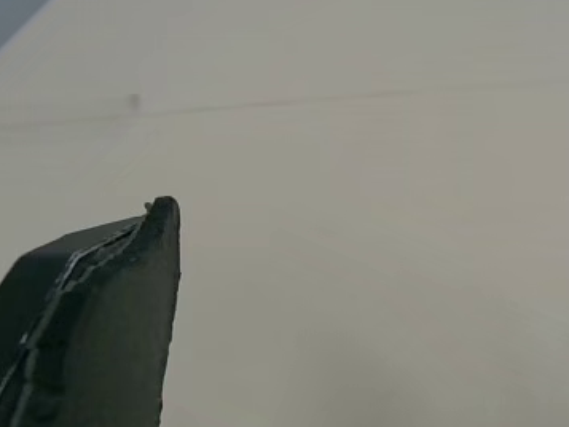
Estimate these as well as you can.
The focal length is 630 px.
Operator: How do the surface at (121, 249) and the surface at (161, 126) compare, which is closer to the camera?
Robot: the surface at (121, 249)
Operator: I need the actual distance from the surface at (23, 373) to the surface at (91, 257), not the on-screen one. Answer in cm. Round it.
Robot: approximately 2 centimeters
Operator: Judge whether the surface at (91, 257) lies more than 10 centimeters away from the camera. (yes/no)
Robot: no
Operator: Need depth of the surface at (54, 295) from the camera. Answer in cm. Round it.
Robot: approximately 7 centimeters
